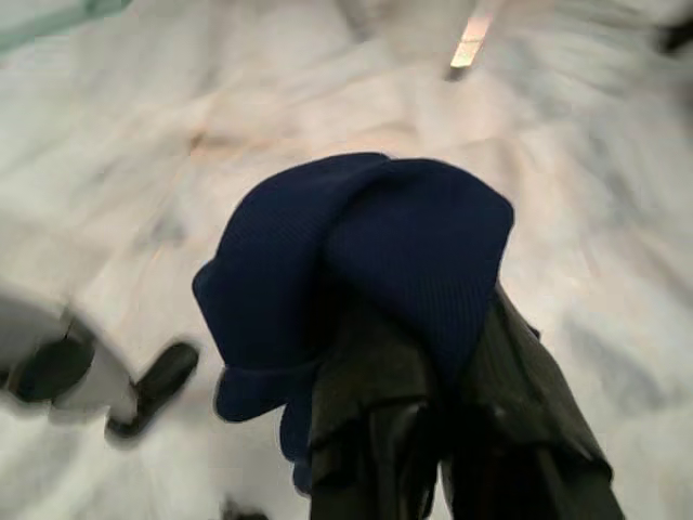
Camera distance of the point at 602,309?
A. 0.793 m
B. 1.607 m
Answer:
A
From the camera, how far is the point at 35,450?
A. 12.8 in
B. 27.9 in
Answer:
B
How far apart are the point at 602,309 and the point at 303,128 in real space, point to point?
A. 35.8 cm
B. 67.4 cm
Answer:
B
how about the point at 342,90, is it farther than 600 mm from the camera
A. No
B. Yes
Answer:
B
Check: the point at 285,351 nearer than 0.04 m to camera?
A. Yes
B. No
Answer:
B
